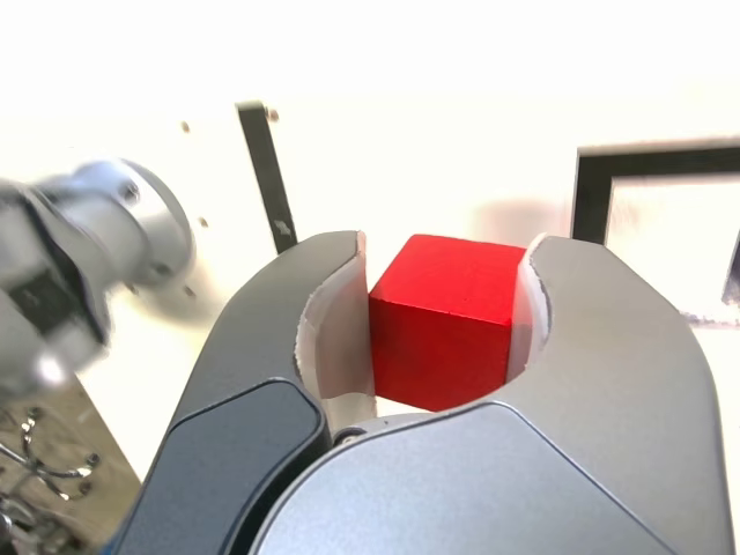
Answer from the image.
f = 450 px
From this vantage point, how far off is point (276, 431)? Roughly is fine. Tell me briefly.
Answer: In this image, the depth of point (276, 431) is roughly 7 cm.
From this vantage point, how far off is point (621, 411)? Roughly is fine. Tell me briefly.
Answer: In this image, the depth of point (621, 411) is roughly 6 cm.
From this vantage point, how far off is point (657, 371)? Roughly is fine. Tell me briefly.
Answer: In this image, the depth of point (657, 371) is roughly 7 cm.
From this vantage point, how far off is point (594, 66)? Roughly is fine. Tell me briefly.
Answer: In this image, the depth of point (594, 66) is roughly 21 cm.
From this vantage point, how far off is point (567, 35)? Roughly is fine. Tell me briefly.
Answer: In this image, the depth of point (567, 35) is roughly 21 cm.
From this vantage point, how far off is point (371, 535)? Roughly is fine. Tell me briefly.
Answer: In this image, the depth of point (371, 535) is roughly 5 cm.
